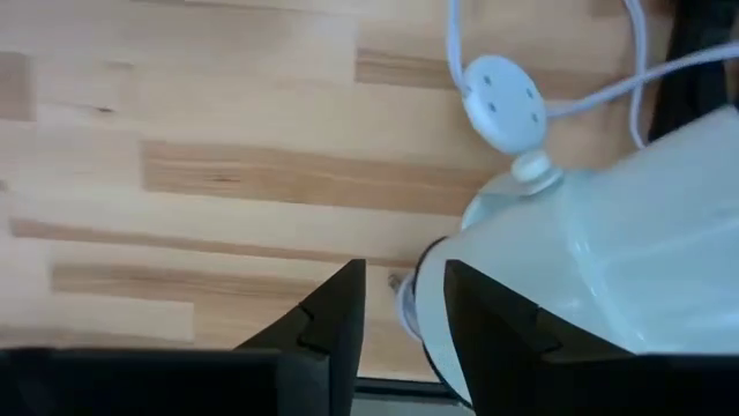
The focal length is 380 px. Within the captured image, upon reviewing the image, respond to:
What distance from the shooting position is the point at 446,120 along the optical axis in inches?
10.49

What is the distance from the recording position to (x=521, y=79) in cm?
24.6

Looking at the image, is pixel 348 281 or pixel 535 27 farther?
pixel 535 27

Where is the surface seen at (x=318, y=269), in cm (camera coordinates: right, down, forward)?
(-4.0, 4.6, 28.9)

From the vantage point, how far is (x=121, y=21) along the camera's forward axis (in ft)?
0.830

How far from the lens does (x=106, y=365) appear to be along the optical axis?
3.4cm

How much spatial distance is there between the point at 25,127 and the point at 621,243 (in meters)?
0.370

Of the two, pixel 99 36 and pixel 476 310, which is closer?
pixel 476 310

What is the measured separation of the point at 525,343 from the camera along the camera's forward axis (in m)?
0.060

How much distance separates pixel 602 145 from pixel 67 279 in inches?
16.44

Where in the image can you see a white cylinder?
[601,254]

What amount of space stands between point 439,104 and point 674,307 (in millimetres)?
186

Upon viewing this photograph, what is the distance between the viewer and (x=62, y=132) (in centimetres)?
26.8

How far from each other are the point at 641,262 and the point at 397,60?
0.638 feet

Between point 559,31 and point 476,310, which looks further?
point 559,31

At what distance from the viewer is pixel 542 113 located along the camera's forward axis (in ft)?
0.808

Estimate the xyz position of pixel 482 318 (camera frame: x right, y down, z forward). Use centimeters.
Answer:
(2.3, 2.2, 7.6)

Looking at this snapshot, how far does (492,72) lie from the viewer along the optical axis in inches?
9.20
